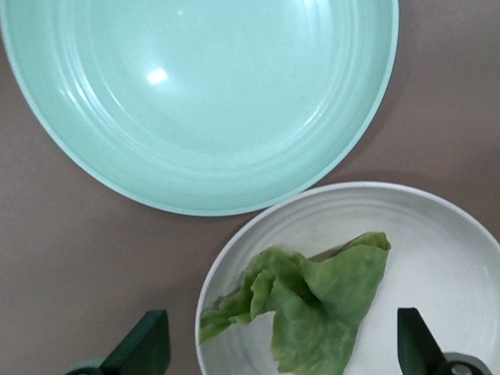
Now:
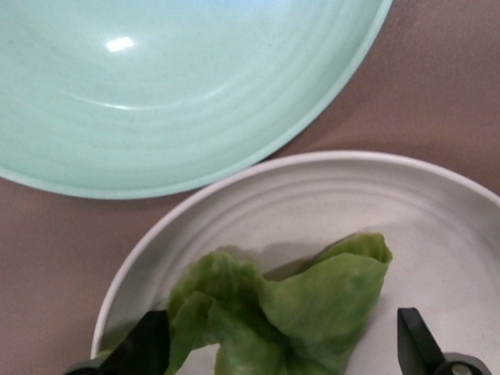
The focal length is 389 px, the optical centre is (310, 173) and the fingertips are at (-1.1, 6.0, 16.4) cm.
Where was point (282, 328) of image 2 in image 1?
[320, 295]
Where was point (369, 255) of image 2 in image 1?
[376, 245]
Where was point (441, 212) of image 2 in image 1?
[425, 218]
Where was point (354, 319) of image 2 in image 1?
[367, 288]
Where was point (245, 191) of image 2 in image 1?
[294, 207]
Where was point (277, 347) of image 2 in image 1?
[316, 308]
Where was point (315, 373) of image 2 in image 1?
[342, 327]
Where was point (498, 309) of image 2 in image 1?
[467, 283]
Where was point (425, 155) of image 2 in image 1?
[413, 179]
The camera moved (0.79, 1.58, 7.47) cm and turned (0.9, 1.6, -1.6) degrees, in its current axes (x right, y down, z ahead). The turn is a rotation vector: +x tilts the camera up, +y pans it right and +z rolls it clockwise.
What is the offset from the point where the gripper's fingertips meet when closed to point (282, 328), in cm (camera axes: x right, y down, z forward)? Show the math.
Match in image 1: (320, 295)
Lens distortion: small
Without the rotation = (320, 295) rotated by (-0.9, -1.6, 1.6) degrees = (306, 302)
Parallax in y = 302 - 328 = -26 px
Pixels from centre = 302 - 173 = 129 px
Depth = (focal length * move down - pixels from centre * move ahead) / parallax = (389 * 1.58 - 129 * 7.47) / (-26) = (614.62 - 963.63) / (-26) = -349.01 / (-26) = 13.4 cm
Right of the camera = (x - centre x) * depth / focal length = (282 - 310) * 13.4 / 389 = -1.0 cm
Down from the camera = (y - centre y) * depth / focal length = (328 - 173) * 13.4 / 389 = 5.3 cm
Offset = (right, down, depth) - fingertips = (-1.0, 5.3, 13.4) - (-1.1, 6.0, 16.4) = (0.1, -0.7, -3.0) cm
Between the fingers? maybe
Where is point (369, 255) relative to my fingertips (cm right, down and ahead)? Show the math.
Match in image 1: (376, 245)
Lens distortion: small
Without the rotation = (376, 245) rotated by (-0.9, -1.6, 1.6) degrees = (363, 253)
Parallax in x = 363 - 369 = -6 px, too small to triangulate
Depth ≈ 15.0 cm
Right of the camera = (x - centre x) * depth / focal length = (369 - 310) * 15.0 / 389 = 2.3 cm
Down from the camera = (y - centre y) * depth / focal length = (255 - 173) * 15.0 / 389 = 3.2 cm
Offset = (right, down, depth) - fingertips = (2.3, 3.2, 15.0) - (-1.1, 6.0, 16.4) = (3.4, -2.8, -1.4) cm
Between the fingers? no
